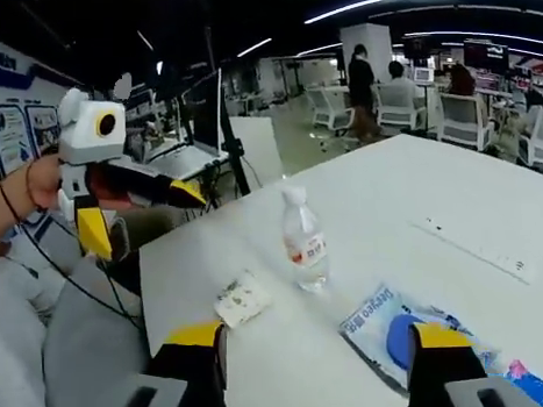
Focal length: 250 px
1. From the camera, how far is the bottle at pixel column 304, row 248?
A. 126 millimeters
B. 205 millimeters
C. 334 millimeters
C
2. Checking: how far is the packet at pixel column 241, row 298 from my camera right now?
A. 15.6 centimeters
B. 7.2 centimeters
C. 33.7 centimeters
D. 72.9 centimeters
C
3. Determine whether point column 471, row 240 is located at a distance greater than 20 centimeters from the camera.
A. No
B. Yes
B
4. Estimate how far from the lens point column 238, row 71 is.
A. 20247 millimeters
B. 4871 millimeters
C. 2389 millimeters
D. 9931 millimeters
B
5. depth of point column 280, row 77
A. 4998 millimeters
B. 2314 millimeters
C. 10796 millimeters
A
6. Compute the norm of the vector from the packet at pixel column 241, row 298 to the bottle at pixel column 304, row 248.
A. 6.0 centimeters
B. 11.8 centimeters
B
